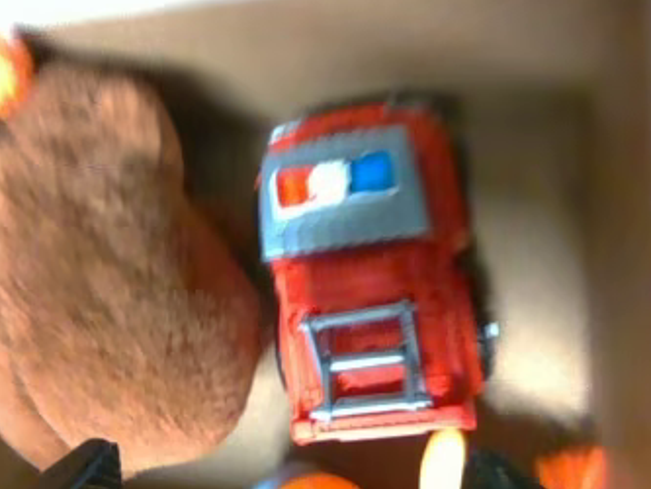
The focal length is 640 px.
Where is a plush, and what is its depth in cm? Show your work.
Pixel: (104, 298)
Edges: (4, 118), (174, 462)
Apparent size = sqrt((174 - 4)**2 + (462 - 118)**2) = 384 px
True size ~ 9.4 cm
Depth = focal length * true size / apparent size = 640 * 9.4 / 384 = 15.7 cm
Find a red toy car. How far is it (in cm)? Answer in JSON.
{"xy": [364, 235], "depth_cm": 14.3}
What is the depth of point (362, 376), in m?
0.146
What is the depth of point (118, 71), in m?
0.165
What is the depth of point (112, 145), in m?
0.155
